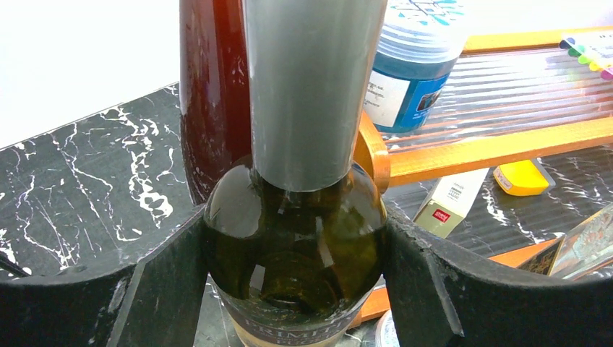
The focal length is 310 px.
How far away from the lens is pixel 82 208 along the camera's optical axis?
32.3 centimetres

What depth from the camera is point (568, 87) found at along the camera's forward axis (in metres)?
0.26

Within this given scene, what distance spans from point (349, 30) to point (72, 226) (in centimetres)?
35.2

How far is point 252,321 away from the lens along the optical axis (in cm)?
11.5

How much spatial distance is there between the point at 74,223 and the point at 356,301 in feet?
1.05

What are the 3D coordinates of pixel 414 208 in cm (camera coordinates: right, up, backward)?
(13.0, -3.7, -35.7)

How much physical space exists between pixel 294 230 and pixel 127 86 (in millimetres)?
449

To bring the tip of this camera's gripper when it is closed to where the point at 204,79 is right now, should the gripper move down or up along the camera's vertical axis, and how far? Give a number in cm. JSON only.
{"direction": "up", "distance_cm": 6.2}

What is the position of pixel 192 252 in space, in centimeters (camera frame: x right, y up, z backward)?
(-3.2, -2.2, -9.1)

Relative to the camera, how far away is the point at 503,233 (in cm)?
34.8

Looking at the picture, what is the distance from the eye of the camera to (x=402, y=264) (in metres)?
0.08

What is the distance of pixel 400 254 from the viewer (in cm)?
8.9

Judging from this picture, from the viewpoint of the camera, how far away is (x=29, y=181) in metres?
0.34

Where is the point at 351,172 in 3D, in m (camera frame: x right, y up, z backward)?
(0.017, 0.001, -0.103)

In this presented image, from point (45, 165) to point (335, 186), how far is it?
398mm

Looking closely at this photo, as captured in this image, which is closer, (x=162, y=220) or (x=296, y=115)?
(x=296, y=115)

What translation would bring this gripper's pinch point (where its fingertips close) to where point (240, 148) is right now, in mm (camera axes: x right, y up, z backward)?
(-31, 33, -21)

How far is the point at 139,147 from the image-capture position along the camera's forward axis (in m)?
0.38

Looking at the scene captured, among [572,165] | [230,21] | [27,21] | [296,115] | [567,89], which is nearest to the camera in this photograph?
[296,115]

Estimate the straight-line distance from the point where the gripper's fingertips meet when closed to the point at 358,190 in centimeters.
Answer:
5.2

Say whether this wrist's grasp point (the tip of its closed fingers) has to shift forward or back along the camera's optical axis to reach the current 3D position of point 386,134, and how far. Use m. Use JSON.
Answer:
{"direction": "forward", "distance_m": 0.054}

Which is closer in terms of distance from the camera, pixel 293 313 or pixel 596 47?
pixel 293 313

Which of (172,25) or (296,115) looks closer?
(296,115)

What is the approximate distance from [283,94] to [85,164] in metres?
0.38

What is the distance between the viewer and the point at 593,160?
438mm

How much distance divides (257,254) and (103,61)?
1.427ft

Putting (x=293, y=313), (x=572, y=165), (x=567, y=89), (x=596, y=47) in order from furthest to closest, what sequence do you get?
(x=572, y=165) → (x=596, y=47) → (x=567, y=89) → (x=293, y=313)
